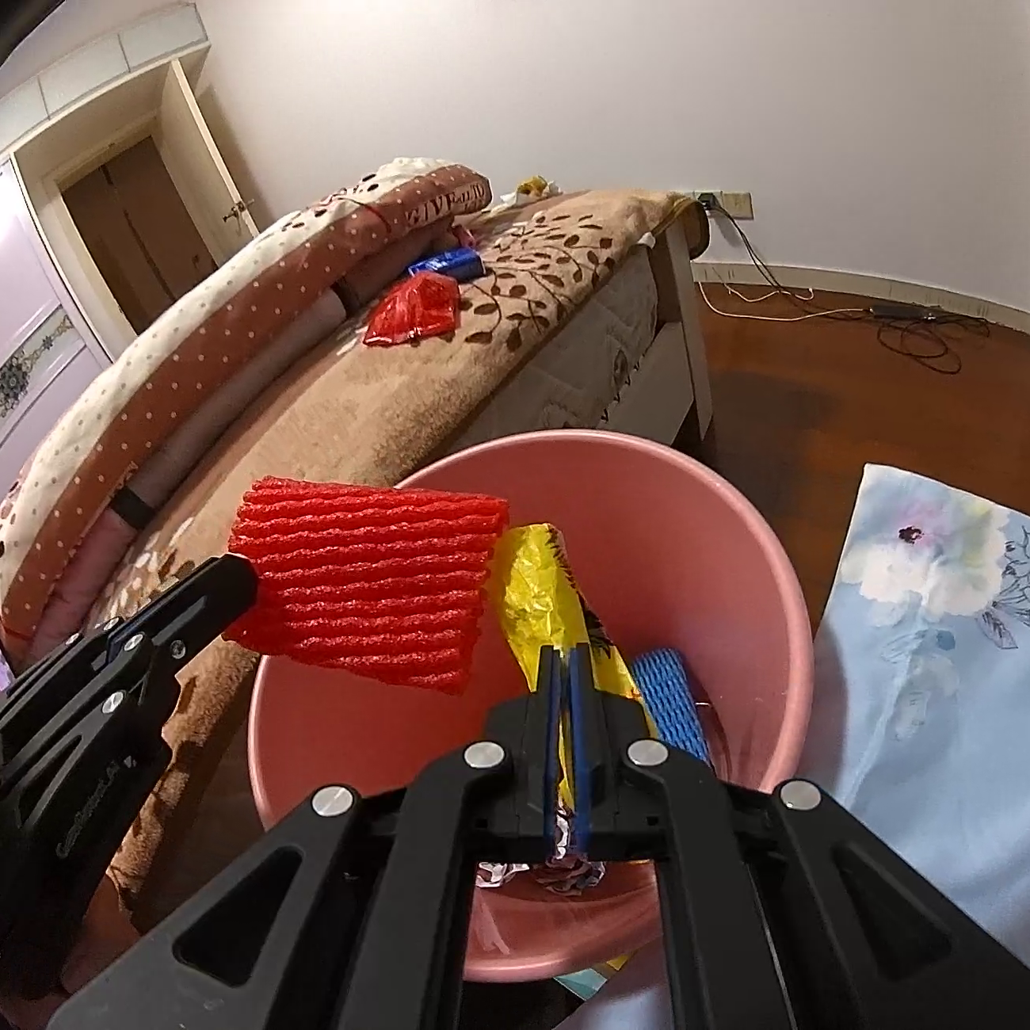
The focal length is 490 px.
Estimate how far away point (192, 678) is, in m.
0.23
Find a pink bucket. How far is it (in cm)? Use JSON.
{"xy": [672, 555], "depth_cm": 21.6}
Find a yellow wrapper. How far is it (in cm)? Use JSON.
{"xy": [535, 599], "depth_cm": 14.1}
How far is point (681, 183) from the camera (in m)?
1.19
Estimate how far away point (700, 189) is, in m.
1.19
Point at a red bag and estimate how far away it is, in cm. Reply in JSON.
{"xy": [421, 305], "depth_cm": 40.3}
